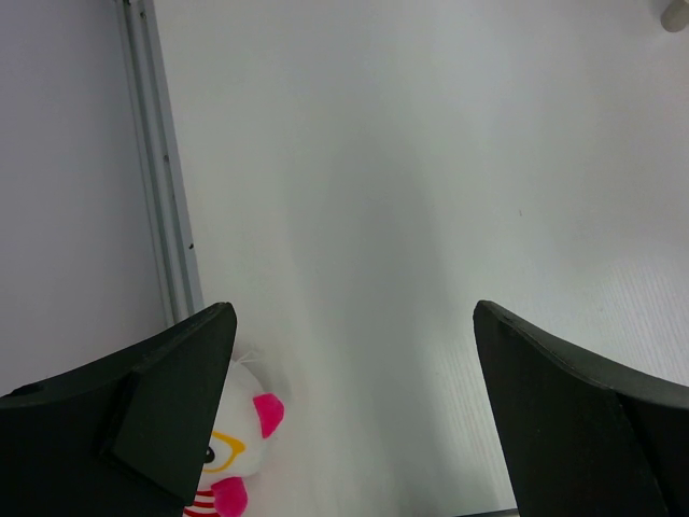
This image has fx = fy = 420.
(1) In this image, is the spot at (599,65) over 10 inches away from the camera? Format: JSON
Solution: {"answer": true}
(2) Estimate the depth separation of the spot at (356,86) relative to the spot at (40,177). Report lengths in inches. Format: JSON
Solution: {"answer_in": 2.7}
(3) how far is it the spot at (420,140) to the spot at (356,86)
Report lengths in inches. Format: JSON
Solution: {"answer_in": 3.7}
